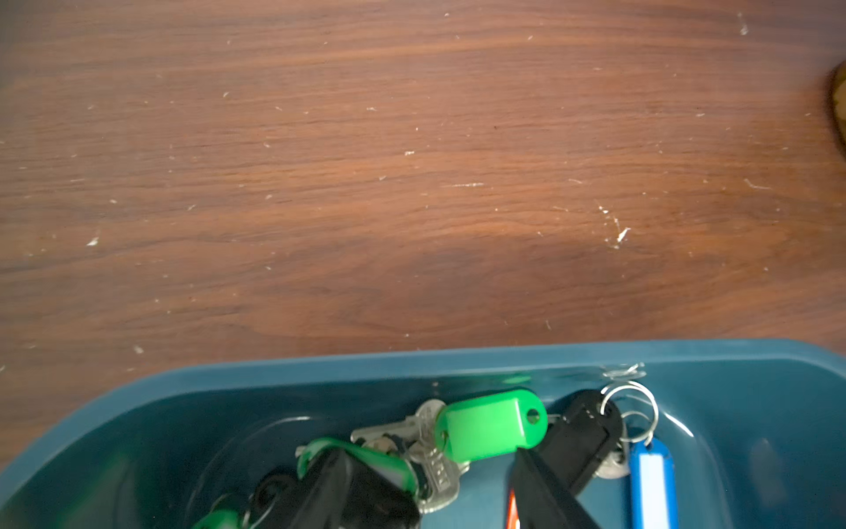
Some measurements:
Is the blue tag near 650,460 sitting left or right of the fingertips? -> right
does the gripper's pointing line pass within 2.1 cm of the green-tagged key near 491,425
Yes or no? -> No.
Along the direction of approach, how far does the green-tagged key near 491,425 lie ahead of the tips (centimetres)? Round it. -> 2
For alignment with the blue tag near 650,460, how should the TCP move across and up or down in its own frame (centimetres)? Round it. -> 10 right / 3 down
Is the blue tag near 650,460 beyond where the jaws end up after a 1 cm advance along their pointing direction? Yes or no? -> Yes.
